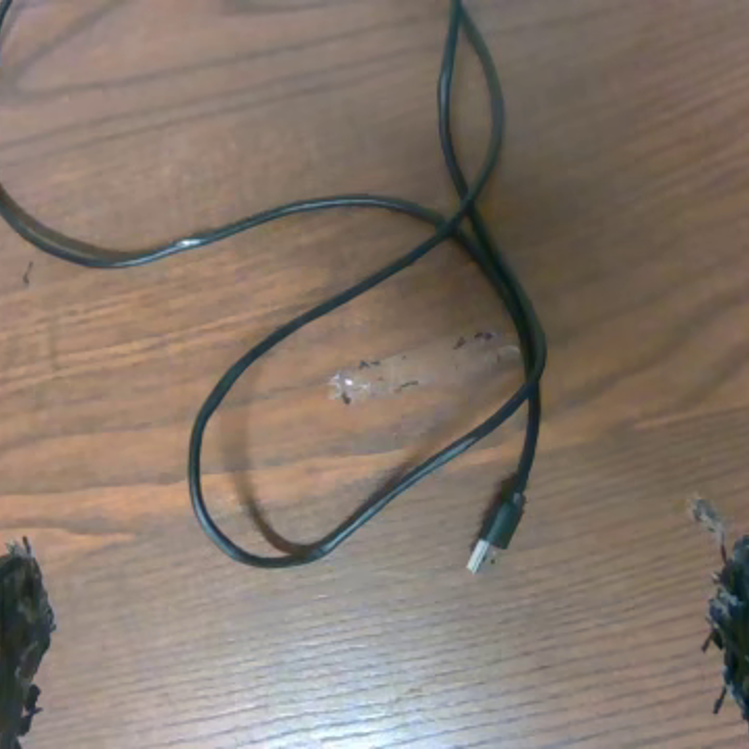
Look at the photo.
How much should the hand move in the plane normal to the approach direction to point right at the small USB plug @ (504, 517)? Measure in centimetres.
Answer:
5.5 to the right; 9.0 down
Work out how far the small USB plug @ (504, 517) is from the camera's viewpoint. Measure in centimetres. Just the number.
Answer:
26.4
